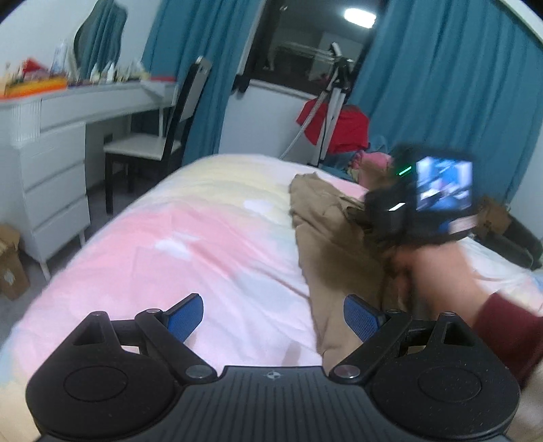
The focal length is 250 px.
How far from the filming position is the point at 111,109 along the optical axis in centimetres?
85.0

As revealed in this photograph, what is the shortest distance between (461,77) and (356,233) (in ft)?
5.777

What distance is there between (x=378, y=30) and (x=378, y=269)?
1.626 m

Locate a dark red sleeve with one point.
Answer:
(509, 337)

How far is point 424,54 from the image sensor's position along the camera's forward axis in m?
1.122

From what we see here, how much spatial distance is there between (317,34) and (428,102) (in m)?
0.900

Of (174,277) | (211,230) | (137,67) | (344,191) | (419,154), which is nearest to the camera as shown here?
(419,154)

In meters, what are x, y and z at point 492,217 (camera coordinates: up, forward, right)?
(0.153, 1.343, 1.573)

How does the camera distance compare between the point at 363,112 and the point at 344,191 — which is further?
the point at 363,112

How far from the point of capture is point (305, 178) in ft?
1.766

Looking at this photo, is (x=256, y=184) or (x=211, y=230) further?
(x=256, y=184)

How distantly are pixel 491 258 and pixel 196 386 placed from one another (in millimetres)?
897

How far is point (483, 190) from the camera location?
149.2cm

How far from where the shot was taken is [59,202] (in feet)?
2.414

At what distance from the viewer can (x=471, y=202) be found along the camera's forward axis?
0.186m

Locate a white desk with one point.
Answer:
[68,112]

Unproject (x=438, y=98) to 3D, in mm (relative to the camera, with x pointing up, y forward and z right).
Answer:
(950, 1281, 1111)

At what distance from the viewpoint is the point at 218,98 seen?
1.426 metres

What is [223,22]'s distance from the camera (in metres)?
1.157
